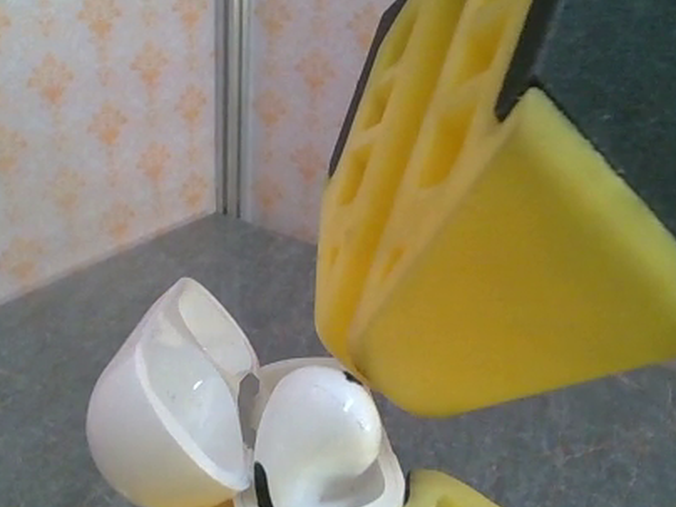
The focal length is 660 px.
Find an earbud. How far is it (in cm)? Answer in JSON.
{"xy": [322, 429], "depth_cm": 7.6}
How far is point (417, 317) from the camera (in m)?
0.08
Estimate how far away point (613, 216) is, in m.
0.06
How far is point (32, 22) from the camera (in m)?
0.66
